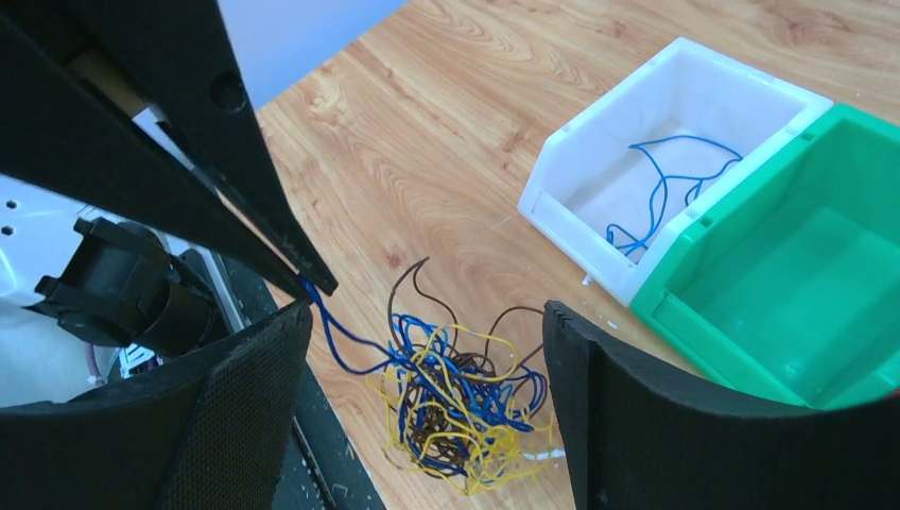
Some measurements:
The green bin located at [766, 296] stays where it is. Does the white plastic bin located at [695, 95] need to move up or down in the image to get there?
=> down
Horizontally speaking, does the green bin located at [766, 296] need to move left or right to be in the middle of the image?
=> left
